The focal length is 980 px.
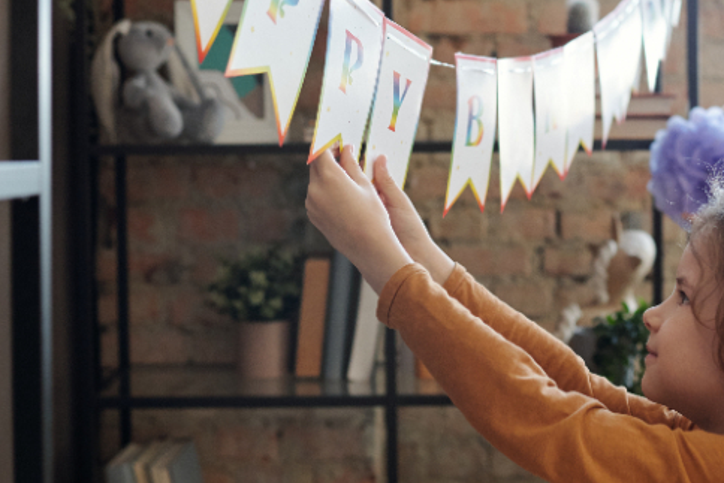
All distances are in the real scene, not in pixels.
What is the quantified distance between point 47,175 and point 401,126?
397 millimetres

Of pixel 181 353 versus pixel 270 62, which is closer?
pixel 270 62

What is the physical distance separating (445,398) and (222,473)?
24.7 inches

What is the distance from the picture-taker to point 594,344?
1.73m

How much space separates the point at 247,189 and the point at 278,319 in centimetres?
32

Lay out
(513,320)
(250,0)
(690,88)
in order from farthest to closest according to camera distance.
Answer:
1. (690,88)
2. (513,320)
3. (250,0)

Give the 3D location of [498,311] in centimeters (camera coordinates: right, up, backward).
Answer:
(15, -8, -109)

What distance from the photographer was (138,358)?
221 cm

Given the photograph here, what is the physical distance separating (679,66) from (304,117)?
85 centimetres

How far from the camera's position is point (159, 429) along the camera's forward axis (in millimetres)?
2200

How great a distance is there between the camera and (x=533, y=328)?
1109mm

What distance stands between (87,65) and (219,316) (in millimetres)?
610

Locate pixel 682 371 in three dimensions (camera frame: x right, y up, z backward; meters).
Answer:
(0.32, -0.13, -0.96)

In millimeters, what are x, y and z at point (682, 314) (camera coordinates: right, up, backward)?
(324, -74, -971)

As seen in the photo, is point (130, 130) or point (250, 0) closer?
point (250, 0)

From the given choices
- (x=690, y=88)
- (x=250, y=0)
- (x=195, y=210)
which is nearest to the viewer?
(x=250, y=0)

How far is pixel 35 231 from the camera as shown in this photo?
886 millimetres

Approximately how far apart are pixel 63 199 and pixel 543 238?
3.33ft

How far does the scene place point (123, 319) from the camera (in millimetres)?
2153

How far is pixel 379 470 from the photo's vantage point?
2.19 metres

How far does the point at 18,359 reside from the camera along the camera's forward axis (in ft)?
2.97

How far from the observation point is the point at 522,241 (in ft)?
7.08

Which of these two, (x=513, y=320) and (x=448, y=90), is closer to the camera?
(x=513, y=320)
